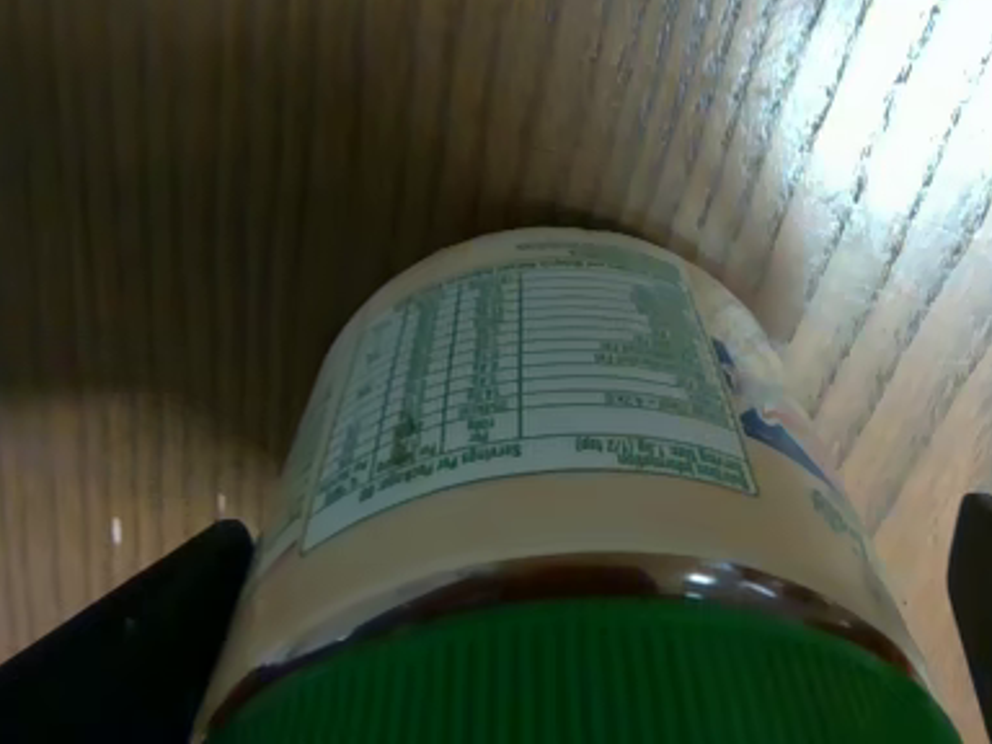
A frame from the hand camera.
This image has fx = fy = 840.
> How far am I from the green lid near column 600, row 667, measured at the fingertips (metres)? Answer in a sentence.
Measured at the fingertips, my distance to the green lid near column 600, row 667 is 0.042 m.
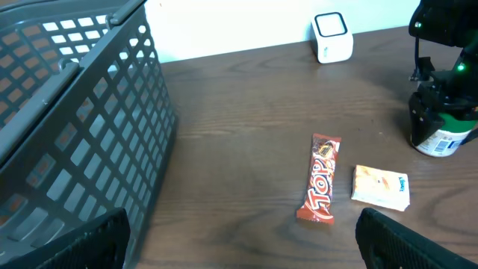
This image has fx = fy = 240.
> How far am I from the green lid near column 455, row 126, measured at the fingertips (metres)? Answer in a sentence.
Measured at the fingertips, my distance to the green lid near column 455, row 126 is 0.405 m.
